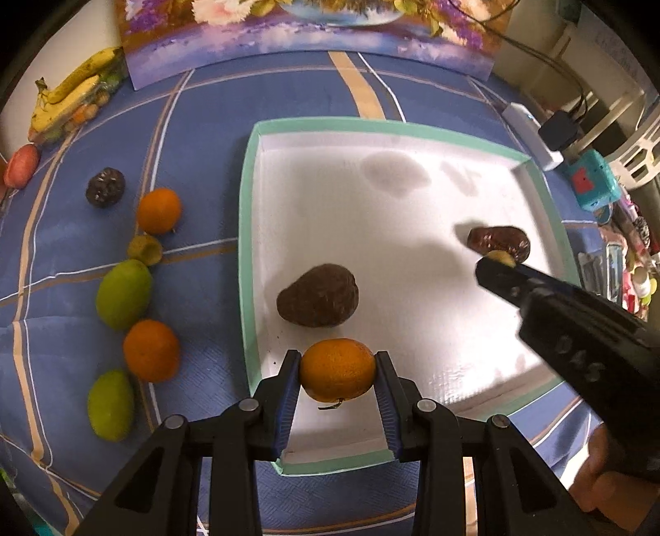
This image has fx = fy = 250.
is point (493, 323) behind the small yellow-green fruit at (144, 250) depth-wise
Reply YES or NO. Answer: YES
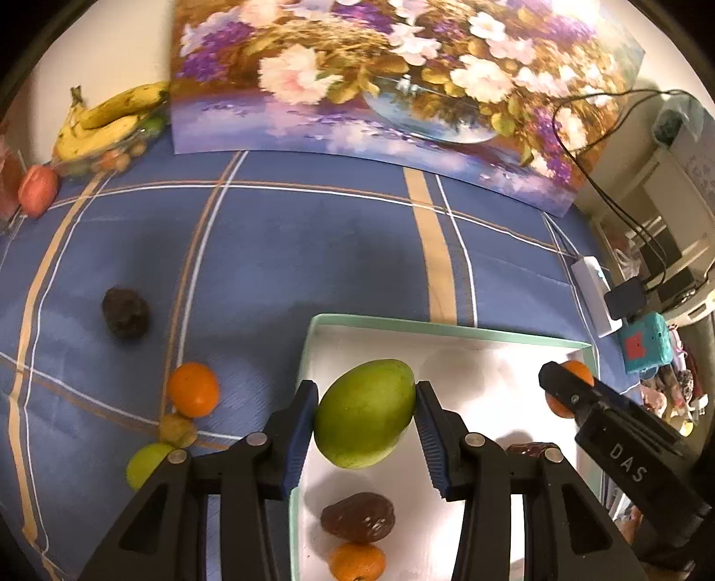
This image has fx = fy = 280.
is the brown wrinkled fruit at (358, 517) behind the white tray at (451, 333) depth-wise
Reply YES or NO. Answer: NO
